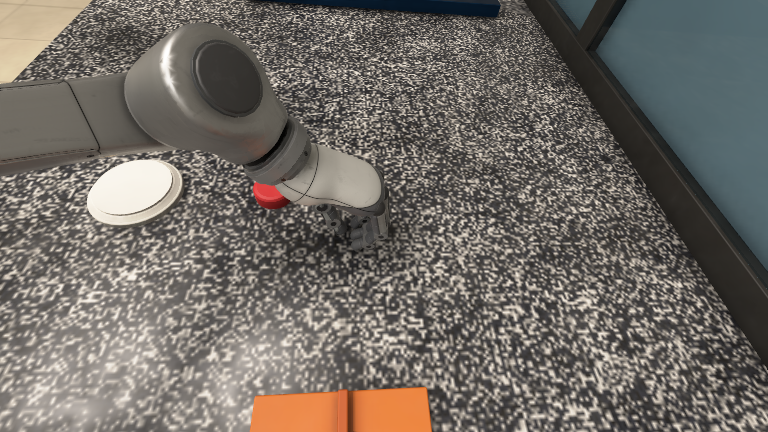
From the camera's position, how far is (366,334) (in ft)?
1.221

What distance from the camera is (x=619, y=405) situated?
0.353 meters

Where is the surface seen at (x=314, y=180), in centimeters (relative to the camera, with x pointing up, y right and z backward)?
(3.2, -6.3, -29.9)

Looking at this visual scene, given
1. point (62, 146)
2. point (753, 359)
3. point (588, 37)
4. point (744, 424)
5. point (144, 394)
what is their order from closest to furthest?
point (62, 146)
point (144, 394)
point (744, 424)
point (753, 359)
point (588, 37)

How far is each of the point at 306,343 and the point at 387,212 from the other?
0.559 ft

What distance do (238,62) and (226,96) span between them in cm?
2.8

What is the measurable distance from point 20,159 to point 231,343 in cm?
23.7

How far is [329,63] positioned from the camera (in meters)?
0.673

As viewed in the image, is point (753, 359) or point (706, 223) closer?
point (753, 359)

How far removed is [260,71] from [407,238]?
27.4 cm

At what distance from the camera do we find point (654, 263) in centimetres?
46.3

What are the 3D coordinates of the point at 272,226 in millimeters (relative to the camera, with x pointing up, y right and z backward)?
(-14, -148, -442)

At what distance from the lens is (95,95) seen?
0.228 m

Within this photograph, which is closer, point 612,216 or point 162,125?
point 162,125

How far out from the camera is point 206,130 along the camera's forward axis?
0.222m

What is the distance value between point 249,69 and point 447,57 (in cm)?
59.7

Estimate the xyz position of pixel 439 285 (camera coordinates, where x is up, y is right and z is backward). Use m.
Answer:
(-0.087, 0.069, -0.414)

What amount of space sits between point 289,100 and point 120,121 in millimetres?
382

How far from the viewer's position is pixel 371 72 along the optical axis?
2.191 ft

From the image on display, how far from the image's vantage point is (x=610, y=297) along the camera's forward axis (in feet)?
1.398

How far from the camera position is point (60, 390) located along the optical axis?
1.039ft

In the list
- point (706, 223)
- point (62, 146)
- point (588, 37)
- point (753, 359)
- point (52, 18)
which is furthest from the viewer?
point (52, 18)
